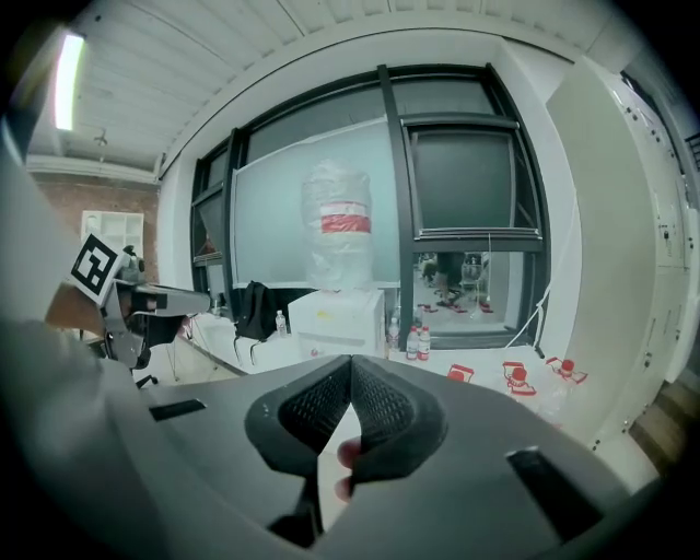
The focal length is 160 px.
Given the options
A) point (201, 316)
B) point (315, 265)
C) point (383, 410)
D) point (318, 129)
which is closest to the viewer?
point (383, 410)

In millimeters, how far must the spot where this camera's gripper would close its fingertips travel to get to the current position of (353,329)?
393

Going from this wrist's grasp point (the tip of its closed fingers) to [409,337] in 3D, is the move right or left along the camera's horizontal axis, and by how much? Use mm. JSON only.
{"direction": "right", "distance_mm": 332}

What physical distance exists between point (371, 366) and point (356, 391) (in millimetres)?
23

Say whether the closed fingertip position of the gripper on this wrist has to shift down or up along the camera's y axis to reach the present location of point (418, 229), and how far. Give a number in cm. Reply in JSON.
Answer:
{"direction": "up", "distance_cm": 31.6}

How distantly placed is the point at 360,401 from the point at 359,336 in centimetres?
40.8

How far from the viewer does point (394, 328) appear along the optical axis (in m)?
0.972

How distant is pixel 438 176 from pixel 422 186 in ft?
0.419

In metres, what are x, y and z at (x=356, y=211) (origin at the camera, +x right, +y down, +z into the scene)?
(0.018, -0.201, 0.515)

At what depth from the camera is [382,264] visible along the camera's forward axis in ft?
3.502

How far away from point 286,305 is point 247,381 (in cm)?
144.2

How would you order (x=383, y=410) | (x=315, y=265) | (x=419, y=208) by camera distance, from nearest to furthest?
(x=383, y=410) < (x=315, y=265) < (x=419, y=208)

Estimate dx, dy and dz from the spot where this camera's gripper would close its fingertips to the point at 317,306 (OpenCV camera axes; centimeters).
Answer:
(-9.7, 5.1, 40.5)

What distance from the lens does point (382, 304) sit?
620 mm

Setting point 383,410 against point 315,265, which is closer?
point 383,410

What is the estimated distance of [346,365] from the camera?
95mm

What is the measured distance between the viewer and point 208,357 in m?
1.372

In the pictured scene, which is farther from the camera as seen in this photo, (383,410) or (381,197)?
(381,197)

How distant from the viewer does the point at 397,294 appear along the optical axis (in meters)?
1.029

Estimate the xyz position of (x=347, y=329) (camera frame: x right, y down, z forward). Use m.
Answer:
(-0.010, 0.170, 0.487)

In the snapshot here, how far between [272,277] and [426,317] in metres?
1.277

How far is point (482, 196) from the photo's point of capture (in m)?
0.842

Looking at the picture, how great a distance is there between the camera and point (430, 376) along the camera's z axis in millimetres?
74

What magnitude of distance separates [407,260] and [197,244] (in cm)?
258.7

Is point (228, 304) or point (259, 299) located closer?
point (259, 299)

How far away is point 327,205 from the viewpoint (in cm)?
49.8

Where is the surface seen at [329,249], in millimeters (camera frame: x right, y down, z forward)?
(-65, -75, 511)
